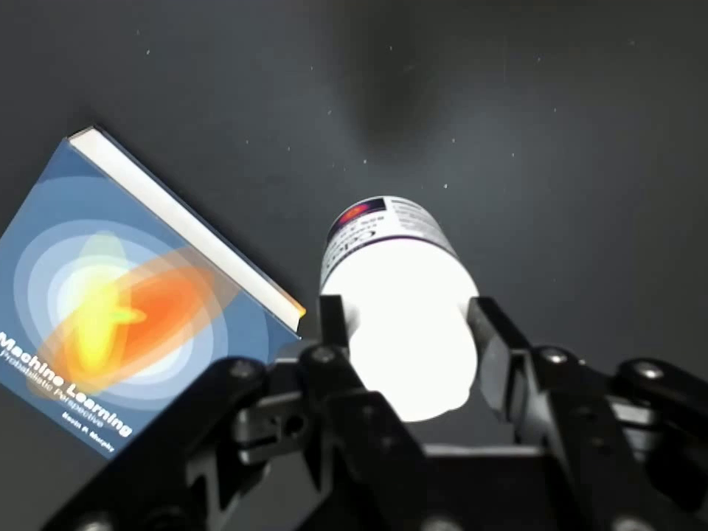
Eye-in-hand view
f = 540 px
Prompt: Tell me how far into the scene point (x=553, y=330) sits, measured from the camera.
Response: 16.2 in

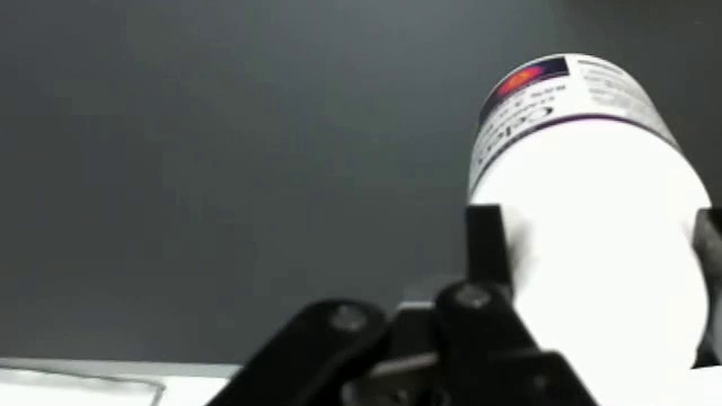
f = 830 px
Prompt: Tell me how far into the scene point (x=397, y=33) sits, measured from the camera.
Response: 14.3 in

